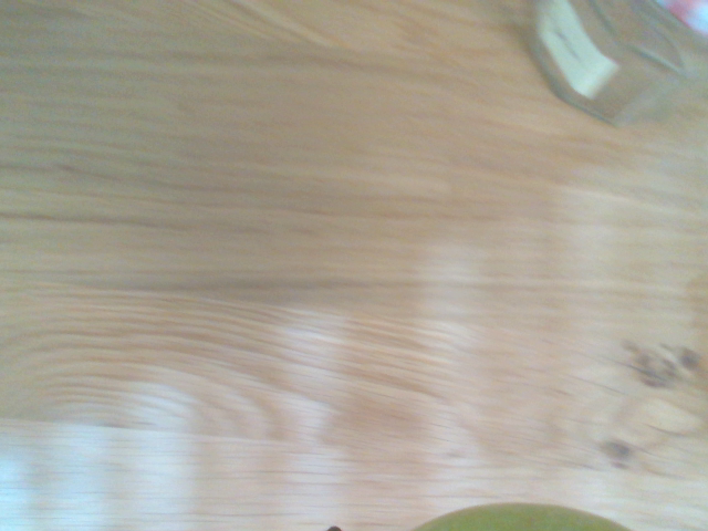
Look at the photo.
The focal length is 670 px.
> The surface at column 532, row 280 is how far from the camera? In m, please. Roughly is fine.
0.29
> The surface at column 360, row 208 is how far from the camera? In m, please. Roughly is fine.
0.28
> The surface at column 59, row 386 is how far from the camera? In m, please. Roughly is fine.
0.26
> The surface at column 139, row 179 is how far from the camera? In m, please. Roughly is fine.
0.27
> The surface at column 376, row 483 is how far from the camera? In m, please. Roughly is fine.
0.27
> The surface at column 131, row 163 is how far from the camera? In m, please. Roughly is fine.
0.27
